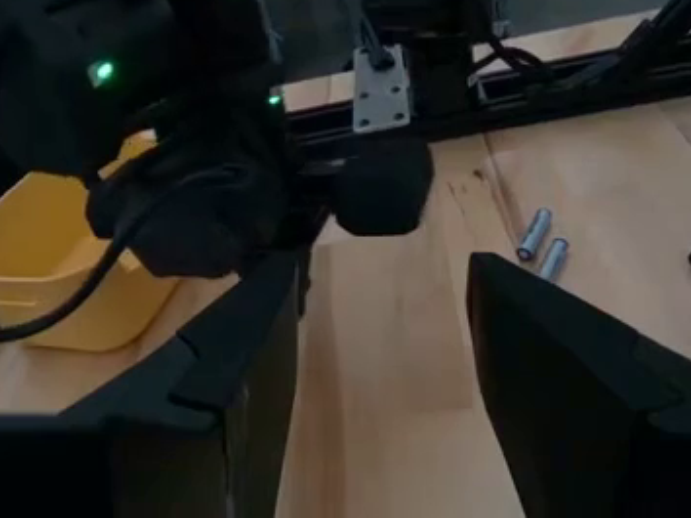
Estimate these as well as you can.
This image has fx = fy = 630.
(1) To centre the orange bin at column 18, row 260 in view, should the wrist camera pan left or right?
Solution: Left
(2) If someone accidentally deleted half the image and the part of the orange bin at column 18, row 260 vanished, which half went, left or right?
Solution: Left
